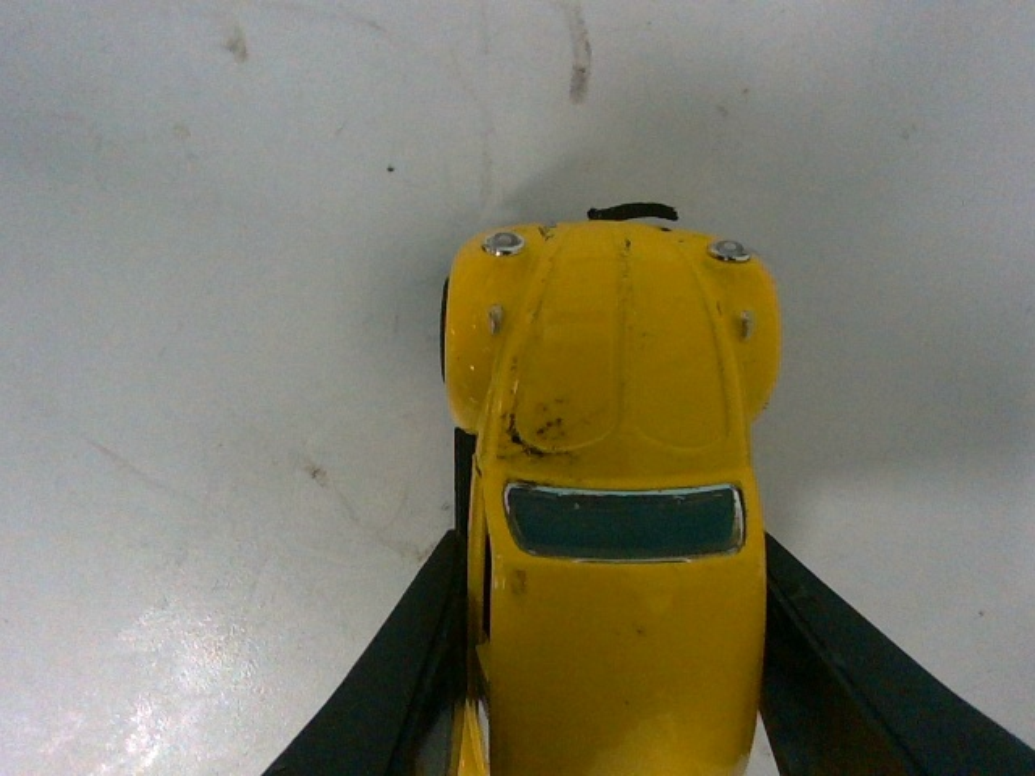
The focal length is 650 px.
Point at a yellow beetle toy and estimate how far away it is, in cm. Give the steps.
Pixel: (613, 404)
Endpoints: (469, 497), (759, 497)
Size in the image = 759 - 469 = 290 px
Actual size ~ 3.6 cm
Depth = focal length * actual size / size in the image = 650 * 3.6 / 290 = 8.1 cm
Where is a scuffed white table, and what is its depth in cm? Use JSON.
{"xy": [211, 324], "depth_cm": 10.7}
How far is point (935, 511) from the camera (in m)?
0.124
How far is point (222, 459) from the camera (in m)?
0.111
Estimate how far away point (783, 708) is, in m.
0.077
